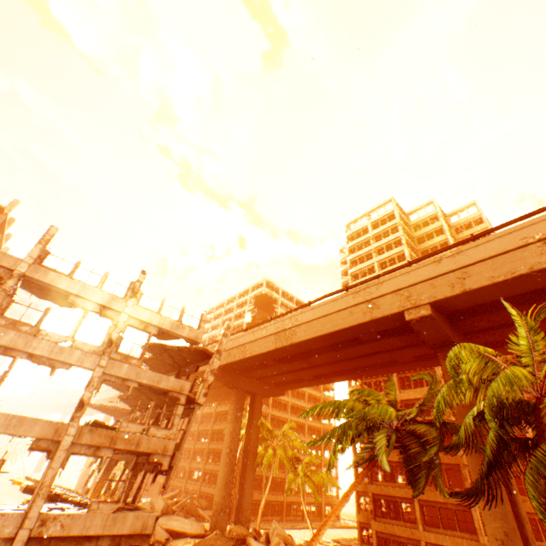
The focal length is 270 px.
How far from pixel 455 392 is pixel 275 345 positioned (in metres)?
18.0

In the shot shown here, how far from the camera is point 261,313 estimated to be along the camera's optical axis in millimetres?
68438

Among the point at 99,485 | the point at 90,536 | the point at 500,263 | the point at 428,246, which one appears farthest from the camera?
the point at 428,246

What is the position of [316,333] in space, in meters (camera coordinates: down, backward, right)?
(5.16, -23.11, 3.65)

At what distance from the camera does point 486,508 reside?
549 inches

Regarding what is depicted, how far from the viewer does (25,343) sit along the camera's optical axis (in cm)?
1207

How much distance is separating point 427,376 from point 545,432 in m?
4.55

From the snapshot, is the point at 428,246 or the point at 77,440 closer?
the point at 77,440

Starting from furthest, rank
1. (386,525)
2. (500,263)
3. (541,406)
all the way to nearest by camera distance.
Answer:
(386,525) > (500,263) > (541,406)

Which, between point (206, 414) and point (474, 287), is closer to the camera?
point (474, 287)

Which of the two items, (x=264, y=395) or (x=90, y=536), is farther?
(x=264, y=395)

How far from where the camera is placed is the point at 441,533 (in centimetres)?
2450

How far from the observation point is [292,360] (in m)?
28.7

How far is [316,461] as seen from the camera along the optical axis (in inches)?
1085

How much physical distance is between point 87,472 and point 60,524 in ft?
199

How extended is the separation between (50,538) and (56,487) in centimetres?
1115

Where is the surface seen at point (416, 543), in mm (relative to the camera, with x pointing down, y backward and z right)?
(25113, -25391, 13370)

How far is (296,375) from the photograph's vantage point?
3234 cm

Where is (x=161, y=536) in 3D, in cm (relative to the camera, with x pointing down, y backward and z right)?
(2166, -2247, -916)

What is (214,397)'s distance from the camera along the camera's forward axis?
46.7 m

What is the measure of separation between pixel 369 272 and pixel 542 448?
4111 centimetres

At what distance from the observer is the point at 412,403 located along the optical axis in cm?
3425

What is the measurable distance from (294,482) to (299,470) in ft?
14.2
